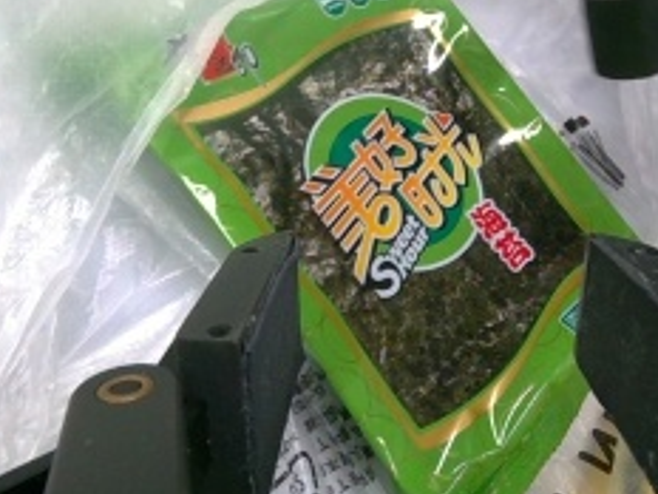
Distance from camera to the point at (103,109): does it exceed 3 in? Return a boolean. true
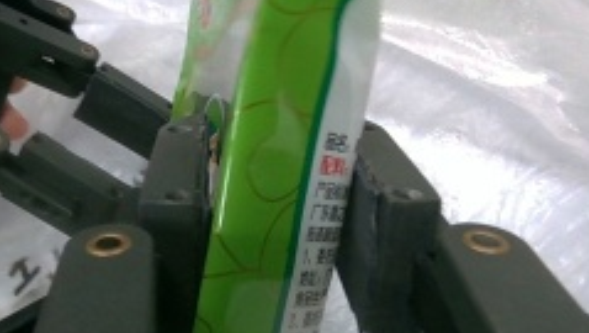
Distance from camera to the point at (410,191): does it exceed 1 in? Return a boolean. true
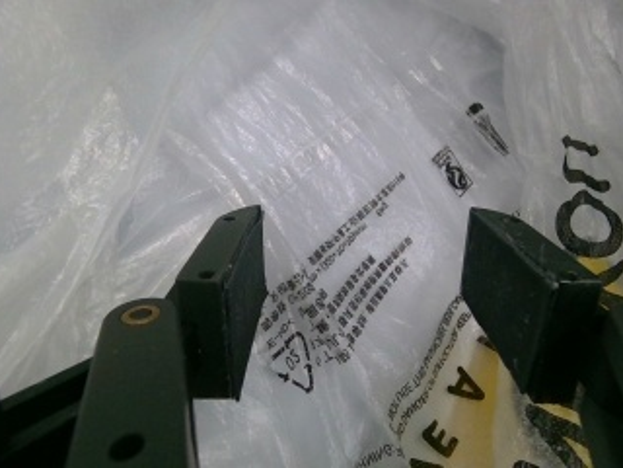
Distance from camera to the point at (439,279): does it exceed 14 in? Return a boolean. false
